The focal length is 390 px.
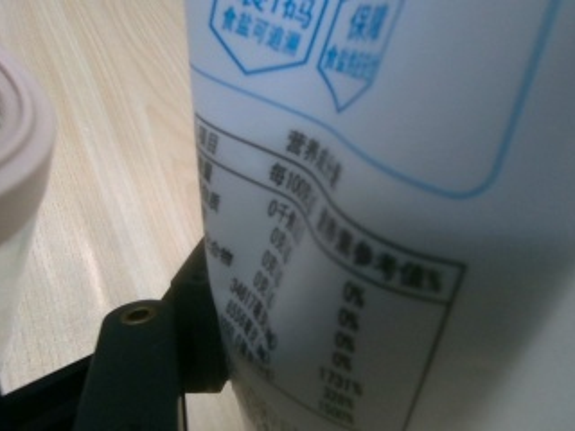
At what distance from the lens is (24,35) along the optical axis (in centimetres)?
27.1

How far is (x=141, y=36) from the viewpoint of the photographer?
352 millimetres

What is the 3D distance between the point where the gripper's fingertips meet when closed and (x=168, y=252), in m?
0.120

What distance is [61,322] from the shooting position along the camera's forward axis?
154 millimetres

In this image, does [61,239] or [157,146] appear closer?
[61,239]

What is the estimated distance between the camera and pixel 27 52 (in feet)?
0.850

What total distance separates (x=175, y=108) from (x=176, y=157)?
2.39 inches

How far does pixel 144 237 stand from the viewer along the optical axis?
20.2 cm

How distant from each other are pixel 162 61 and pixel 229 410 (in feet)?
0.948

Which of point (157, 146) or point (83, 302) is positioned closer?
point (83, 302)

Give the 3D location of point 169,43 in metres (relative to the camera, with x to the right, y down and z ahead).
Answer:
(-0.109, -0.160, 0.372)

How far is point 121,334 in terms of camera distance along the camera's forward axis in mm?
70

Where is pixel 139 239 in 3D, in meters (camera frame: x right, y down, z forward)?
(-0.073, 0.012, 0.200)

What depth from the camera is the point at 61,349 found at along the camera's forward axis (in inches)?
5.83

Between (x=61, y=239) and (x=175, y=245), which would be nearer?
(x=61, y=239)

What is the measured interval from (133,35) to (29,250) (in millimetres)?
248

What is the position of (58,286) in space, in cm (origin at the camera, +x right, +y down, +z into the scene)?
(-9.2, 2.9, 16.4)

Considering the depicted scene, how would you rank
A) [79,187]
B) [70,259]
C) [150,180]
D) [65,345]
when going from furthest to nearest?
[150,180] → [79,187] → [70,259] → [65,345]

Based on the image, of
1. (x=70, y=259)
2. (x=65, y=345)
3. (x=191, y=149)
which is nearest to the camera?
(x=65, y=345)

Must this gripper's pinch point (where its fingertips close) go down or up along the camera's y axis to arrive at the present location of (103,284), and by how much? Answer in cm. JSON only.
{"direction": "down", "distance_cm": 2.3}

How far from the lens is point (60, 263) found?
171mm

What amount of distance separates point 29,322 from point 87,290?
24 millimetres

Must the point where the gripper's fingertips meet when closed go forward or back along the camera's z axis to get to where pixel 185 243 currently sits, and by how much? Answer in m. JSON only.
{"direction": "forward", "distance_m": 0.102}

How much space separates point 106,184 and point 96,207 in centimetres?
1.9

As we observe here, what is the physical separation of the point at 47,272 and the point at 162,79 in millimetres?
204

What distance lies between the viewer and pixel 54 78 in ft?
0.840

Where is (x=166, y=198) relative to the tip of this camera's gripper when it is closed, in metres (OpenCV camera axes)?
(-0.086, -0.016, 0.119)
